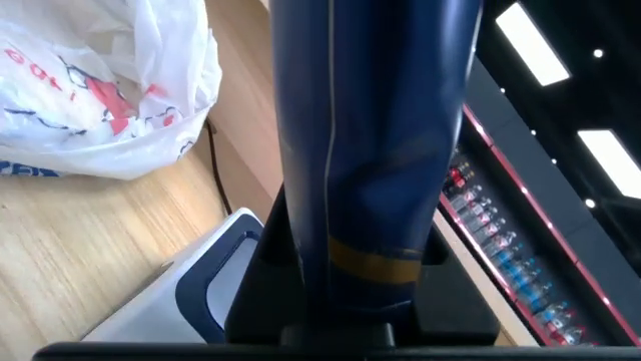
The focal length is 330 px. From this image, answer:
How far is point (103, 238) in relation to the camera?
0.598 ft

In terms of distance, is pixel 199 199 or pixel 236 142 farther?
pixel 236 142

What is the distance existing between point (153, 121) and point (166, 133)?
2.4cm

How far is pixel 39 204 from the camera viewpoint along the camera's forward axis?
16.3cm

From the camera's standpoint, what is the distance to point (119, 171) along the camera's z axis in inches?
7.42

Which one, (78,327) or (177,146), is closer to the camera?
(78,327)

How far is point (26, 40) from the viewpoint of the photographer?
0.768 feet

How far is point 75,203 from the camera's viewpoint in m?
0.18

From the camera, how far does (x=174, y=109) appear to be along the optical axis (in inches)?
10.36

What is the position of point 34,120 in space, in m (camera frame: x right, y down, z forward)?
(-0.125, -0.027, 0.144)

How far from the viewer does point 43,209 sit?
0.16 m

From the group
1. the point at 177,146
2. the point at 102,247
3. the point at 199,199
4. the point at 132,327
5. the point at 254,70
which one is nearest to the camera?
the point at 132,327

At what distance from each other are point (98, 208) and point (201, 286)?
10.7 centimetres

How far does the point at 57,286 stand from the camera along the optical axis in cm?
14.7

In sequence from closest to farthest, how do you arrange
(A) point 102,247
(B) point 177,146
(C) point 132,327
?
(C) point 132,327
(A) point 102,247
(B) point 177,146

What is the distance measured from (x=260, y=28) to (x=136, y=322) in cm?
44.1

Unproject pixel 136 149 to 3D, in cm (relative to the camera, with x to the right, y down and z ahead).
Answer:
(-11.0, -1.9, 19.9)

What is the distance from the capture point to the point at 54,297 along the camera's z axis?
14.3cm

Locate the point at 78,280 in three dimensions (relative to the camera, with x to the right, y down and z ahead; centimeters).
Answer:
(-11.5, 4.7, 15.6)

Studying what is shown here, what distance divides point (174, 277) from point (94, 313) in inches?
2.36

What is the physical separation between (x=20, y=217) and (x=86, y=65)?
0.581ft

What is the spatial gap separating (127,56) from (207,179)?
13.3cm
